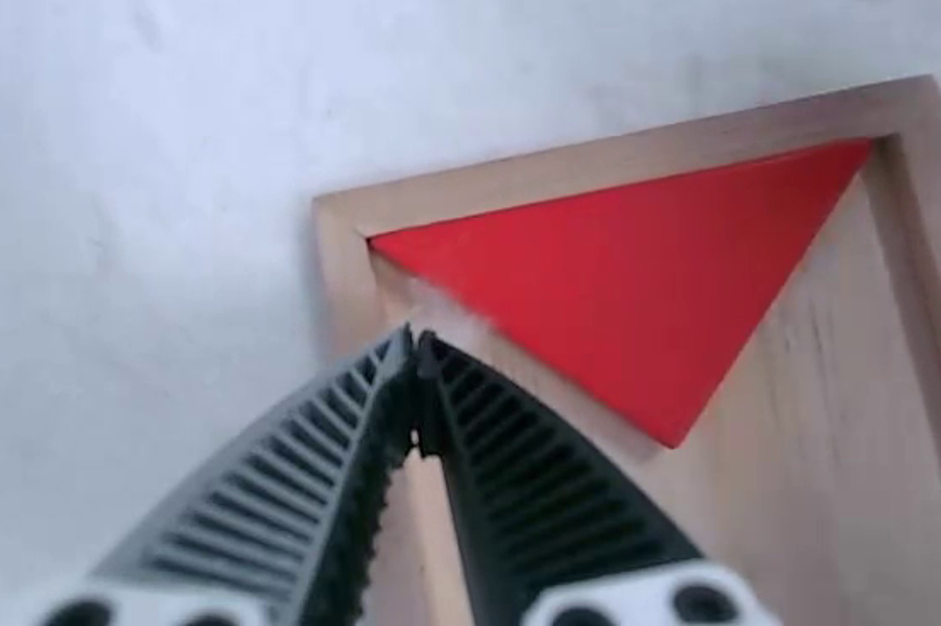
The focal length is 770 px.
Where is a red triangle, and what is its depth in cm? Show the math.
Location: (628, 288)
Edges: (619, 186), (672, 446)
Size in the image = √((672 - 619)² + (446 - 186)²) = 265 px
Real size ≈ 5.0 cm
Distance from the camera = focal length × real size / size in the image = 770 × 5.0 / 265 = 14.5 cm
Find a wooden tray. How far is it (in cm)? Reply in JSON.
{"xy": [341, 271], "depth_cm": 15.0}
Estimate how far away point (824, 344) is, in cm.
14.8
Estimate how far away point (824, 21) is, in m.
0.157
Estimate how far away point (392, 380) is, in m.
0.113
